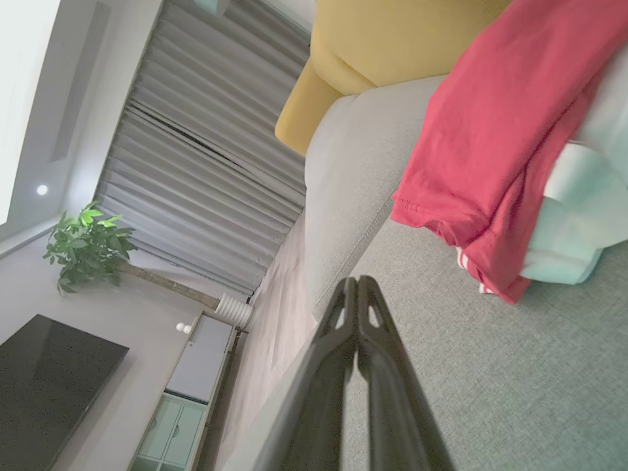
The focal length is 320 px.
is point (618, 84) nearer to camera compared to the plant at pixel (88, 246)
yes

Let me know the depth of point (273, 59). (Unit: centimetres) No need to be exact. Answer in a sentence.
The camera is 336cm from point (273, 59).

What depth would a depth sensor at the camera report for point (568, 36)? (Unit: centimetres) No need to be exact. Answer in a sentence.
The camera is 15cm from point (568, 36).

Distance of point (525, 326) relative to the plant at pixel (88, 246)? (Unit: centimetres) No need to be exact. Tell me briefly.
Somewhere around 359cm.

Is the camera more than 40cm away from point (522, 39)?
no

Report the point-to-point distance between point (215, 203) and point (618, 84). (Unit: centimetres) No need to be exact. Answer in a sentence.
I'd say 397cm.

From the viewpoint of this shot, is point (215, 203) under 850cm away?
yes

Estimate how far from the lens point (525, 326) is. (Unit: centimetres) No need to be exact. Tell me briefly.
Approximately 15cm.

